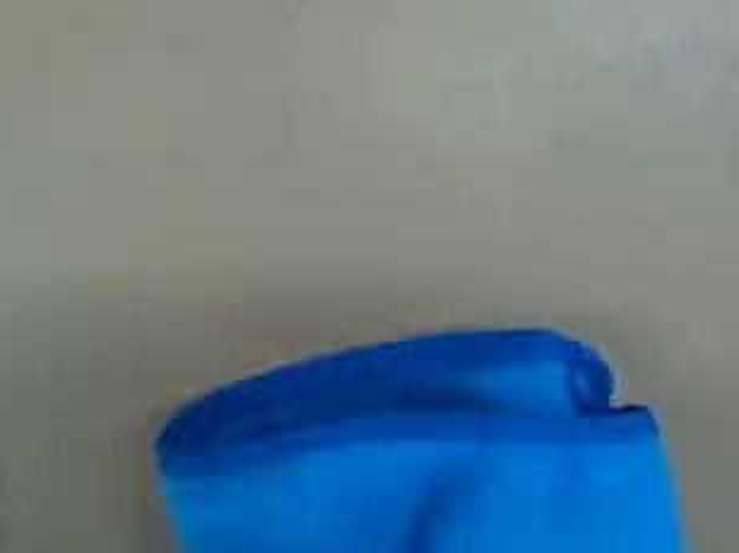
Give the depth of the spot at pixel <22, 441> relative to the camera.
Options: 42.0 centimetres | 20.6 centimetres | 4.9 centimetres | 10.1 centimetres
20.6 centimetres
Is the spot at pixel <492, 537> located more distant from the camera compared to the spot at pixel <692, 424>?
Options: No | Yes
No
Does the spot at pixel <87, 272> sit beyond the 10 centimetres mark from the camera?
Options: Yes | No
Yes
what is distance of the spot at pixel <328, 265> to the camera
Options: 9.5 centimetres | 20.5 centimetres
20.5 centimetres
Estimate the true distance between the spot at pixel <328, 265> and the spot at pixel <432, 32>.
Options: 5.5 centimetres | 2.6 centimetres | 7.9 centimetres | 3.7 centimetres
5.5 centimetres
What's the distance from my viewpoint to the spot at pixel <432, 32>?
Options: 20.3 centimetres | 10.6 centimetres
20.3 centimetres
